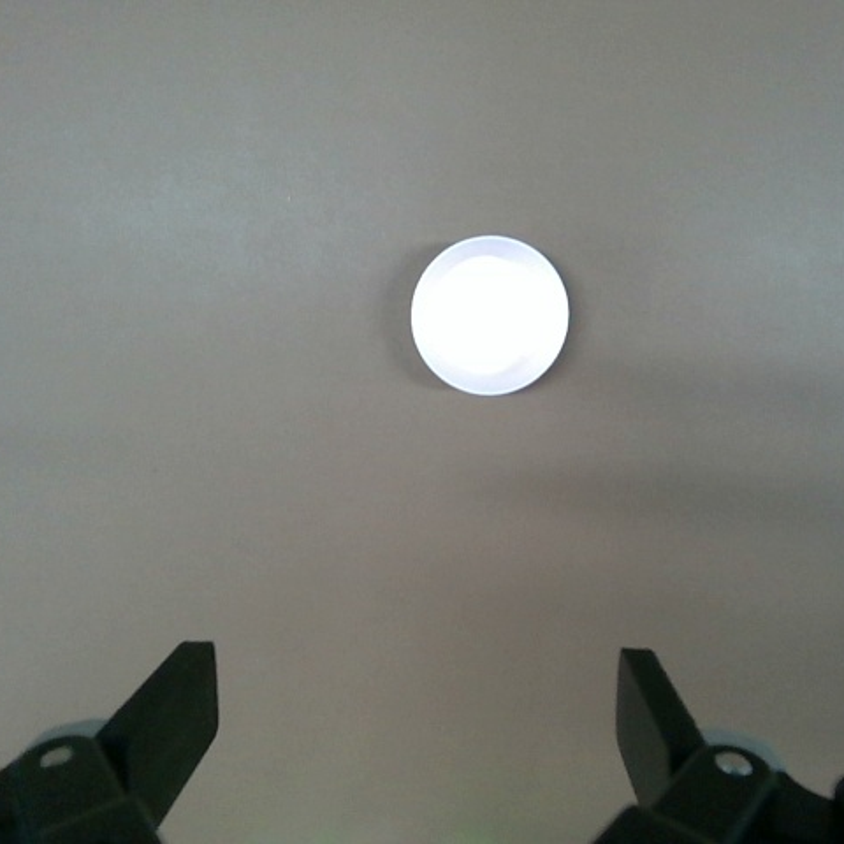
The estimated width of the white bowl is 4.8 inches.
